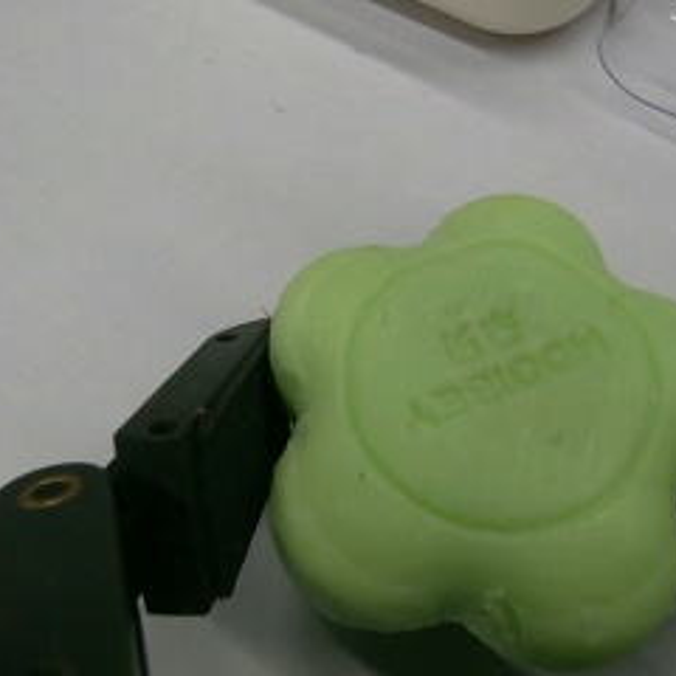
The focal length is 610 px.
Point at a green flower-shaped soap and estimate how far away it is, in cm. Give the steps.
Position in the image: (511, 390)
Endpoints: (449, 617), (541, 202)
Size in pixels = √((541 − 449)² + (617 − 202)²) = 425 px
Real size ≈ 5.2 cm
Depth = focal length × real size ÷ size in pixels = 610 × 5.2 ÷ 425 = 7.5 cm
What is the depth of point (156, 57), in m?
0.152
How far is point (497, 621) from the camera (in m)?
0.064
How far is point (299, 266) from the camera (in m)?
0.125
